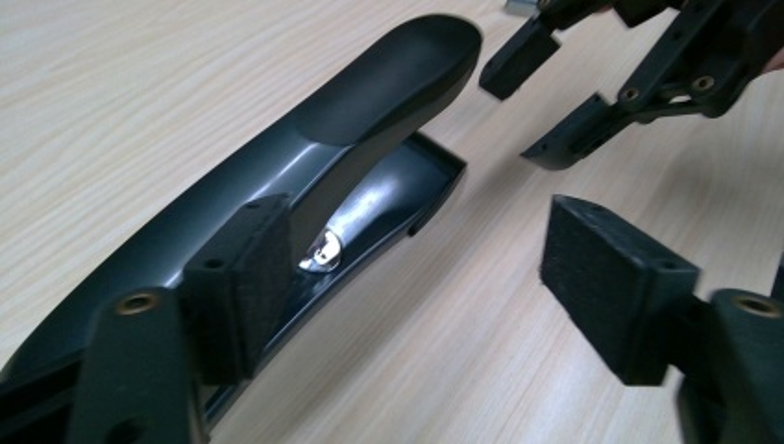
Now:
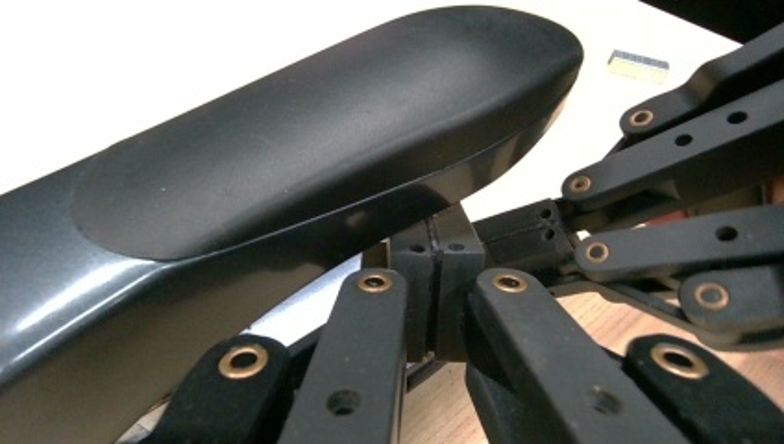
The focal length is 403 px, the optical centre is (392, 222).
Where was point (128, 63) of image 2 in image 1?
[139, 59]
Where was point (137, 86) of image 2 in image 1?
[156, 76]
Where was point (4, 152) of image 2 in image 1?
[84, 142]
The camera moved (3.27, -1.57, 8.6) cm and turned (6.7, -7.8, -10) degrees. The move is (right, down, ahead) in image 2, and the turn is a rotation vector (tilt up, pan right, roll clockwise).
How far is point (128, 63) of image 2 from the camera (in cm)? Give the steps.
Same point in image 1: (139, 59)
Lens distortion: small
Corrected for the turn = (139, 59) rotated by (-6.7, 7.8, 10) degrees = (242, 88)
Parallax in x = 242 − 128 = 114 px
Pixels from centre = 242 − 392 = -150 px
Depth = (focal length × move right − pixels from centre × move ahead) / parallax = (403 × 3.27 − (-150) × 8.6) / 114 = (1317.81 − (-1290)) / 114 = 2607.81 / 114 = 22.9 cm
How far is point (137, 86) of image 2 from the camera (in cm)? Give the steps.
Same point in image 1: (156, 76)
Lens distortion: small
Corrected for the turn = (156, 76) rotated by (-6.7, 7.8, 10) degrees = (253, 104)
Parallax in x = 253 − 137 = 116 px
Pixels from centre = 253 − 392 = -139 px
Depth = (focal length × move right − pixels from centre × move ahead) / parallax = (403 × 3.27 − (-139) × 8.6) / 116 = (1317.81 − (-1195.4)) / 116 = 2513.21 / 116 = 21.7 cm
